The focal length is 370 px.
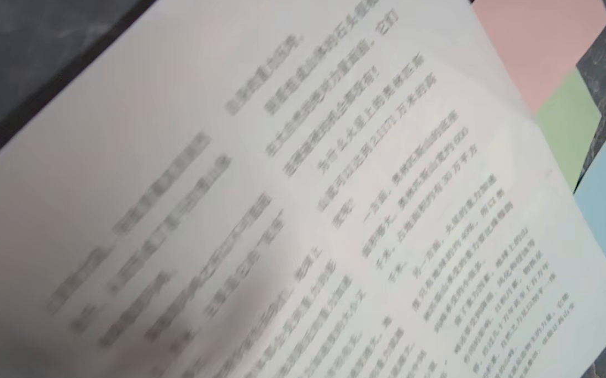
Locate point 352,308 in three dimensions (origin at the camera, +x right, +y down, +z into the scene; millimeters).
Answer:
(19, 42, 137)

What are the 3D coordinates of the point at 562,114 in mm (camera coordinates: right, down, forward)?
(122, -32, 168)

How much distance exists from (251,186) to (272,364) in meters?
0.060

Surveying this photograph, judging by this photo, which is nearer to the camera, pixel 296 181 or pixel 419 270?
pixel 296 181

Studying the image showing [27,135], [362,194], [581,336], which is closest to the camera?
[27,135]

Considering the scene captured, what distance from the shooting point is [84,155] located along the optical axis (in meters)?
0.104

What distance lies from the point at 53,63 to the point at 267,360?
10.5 cm

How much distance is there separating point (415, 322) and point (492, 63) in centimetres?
10.3

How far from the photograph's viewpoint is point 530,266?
17.1 cm

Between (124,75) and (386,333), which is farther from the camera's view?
(386,333)

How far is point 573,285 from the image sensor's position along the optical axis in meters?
0.186

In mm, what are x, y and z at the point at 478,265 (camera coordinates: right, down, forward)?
(77, 32, 158)

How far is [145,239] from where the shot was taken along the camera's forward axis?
0.361ft

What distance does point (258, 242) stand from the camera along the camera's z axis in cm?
12.1

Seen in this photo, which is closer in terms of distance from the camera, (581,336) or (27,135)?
(27,135)

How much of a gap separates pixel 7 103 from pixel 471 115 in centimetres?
14.9

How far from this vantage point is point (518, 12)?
0.143 metres

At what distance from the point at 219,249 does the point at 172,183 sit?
2.4 cm

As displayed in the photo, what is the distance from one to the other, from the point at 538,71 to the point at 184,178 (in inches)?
5.85

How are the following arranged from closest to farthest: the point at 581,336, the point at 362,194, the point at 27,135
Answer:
the point at 27,135
the point at 362,194
the point at 581,336

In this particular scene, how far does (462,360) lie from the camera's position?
0.162 metres

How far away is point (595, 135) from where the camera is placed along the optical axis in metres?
0.182

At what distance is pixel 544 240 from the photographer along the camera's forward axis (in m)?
0.172
